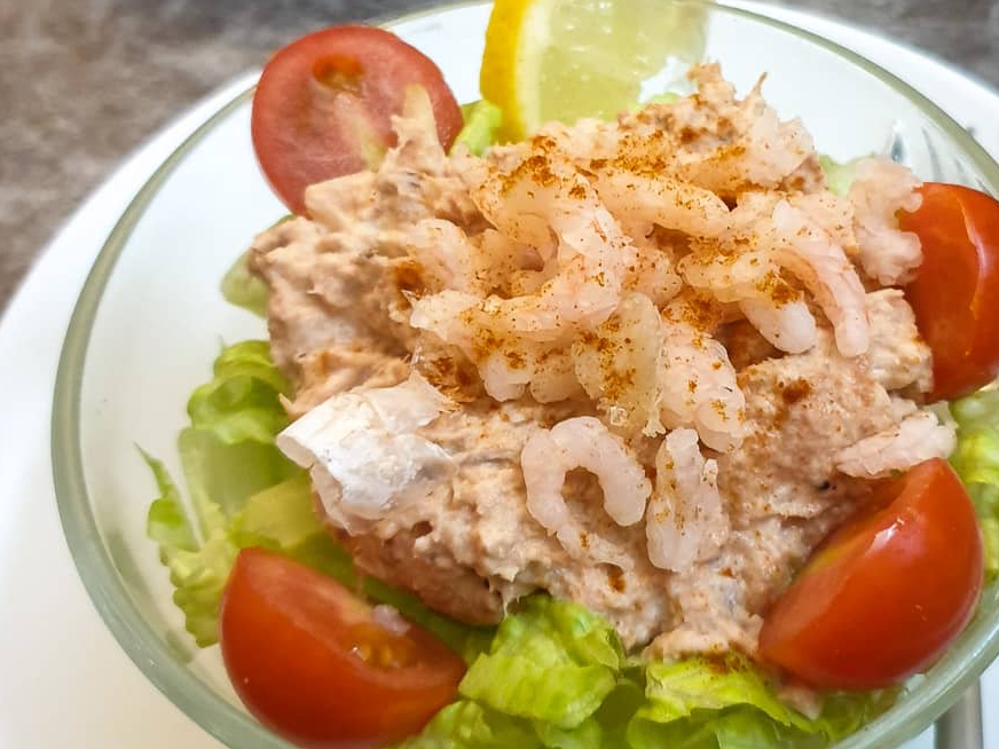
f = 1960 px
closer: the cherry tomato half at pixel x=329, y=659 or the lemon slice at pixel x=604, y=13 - the cherry tomato half
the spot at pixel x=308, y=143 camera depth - 0.256 m
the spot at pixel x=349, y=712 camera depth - 0.206 m
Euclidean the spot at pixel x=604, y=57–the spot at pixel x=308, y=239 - 0.053 m
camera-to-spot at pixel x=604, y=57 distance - 0.266 m
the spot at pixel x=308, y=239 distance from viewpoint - 0.236 m
